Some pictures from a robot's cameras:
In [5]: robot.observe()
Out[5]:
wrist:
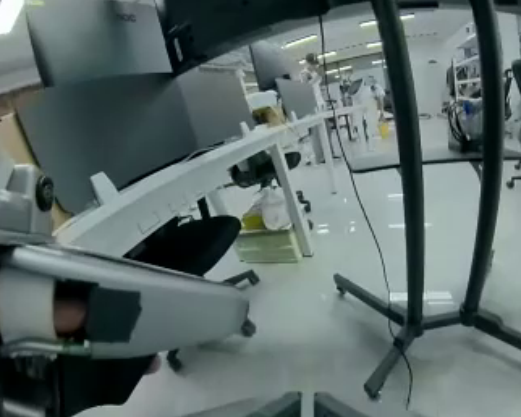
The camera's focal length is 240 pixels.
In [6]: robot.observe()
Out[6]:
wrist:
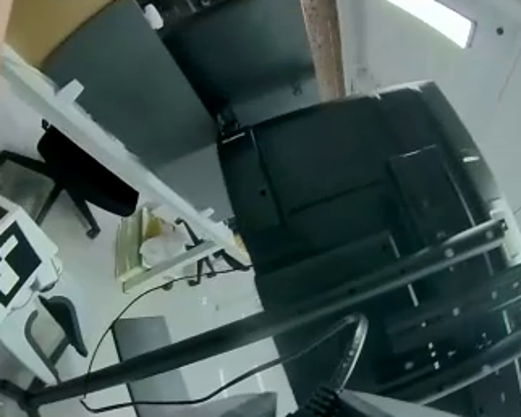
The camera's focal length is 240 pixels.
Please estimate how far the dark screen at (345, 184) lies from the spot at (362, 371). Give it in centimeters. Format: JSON {"value_cm": 40.9}
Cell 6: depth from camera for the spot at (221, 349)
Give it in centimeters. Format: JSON {"value_cm": 37.8}
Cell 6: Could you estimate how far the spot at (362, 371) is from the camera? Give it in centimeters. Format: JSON {"value_cm": 37.0}
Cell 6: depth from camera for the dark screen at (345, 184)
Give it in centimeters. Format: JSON {"value_cm": 54.9}
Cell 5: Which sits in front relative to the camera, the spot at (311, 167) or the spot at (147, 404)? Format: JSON {"value": "spot at (147, 404)"}
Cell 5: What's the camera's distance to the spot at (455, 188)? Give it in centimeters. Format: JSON {"value_cm": 167.0}
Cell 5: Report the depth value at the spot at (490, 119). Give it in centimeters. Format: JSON {"value_cm": 38.0}
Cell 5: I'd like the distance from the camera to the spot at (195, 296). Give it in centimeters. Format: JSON {"value_cm": 9.2}
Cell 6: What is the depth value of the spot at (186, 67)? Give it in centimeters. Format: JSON {"value_cm": 65.6}
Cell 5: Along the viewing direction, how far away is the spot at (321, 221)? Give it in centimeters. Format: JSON {"value_cm": 179.4}
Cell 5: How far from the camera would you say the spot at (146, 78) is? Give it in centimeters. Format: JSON {"value_cm": 60.5}
